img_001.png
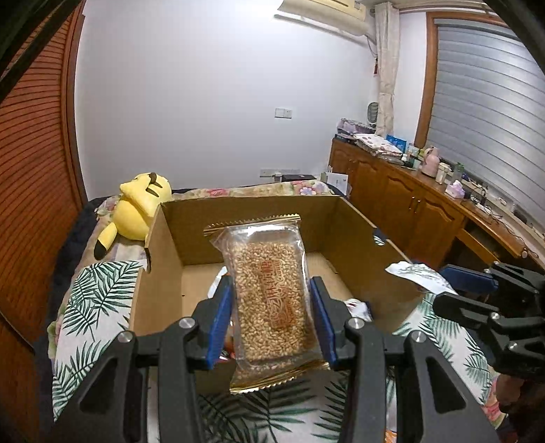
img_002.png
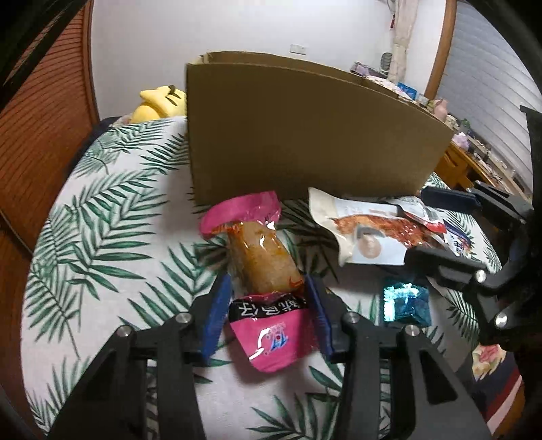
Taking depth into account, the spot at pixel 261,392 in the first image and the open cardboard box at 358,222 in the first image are 284 mm apart.
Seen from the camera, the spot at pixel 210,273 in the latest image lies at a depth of 142 mm.
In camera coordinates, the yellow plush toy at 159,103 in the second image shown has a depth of 633 mm.
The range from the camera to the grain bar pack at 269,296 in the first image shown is 110 mm.
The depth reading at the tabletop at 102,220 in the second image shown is 153 mm.
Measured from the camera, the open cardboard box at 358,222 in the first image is 329 mm away.
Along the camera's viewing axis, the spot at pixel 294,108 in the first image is 1842 mm out.
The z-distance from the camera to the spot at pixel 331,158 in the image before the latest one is 2211 mm.
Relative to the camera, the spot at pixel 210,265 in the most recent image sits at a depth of 147 mm.
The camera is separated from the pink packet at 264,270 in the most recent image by 113 mm.
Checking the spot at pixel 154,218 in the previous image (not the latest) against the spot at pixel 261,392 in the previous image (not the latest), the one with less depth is the spot at pixel 261,392 in the previous image (not the latest).
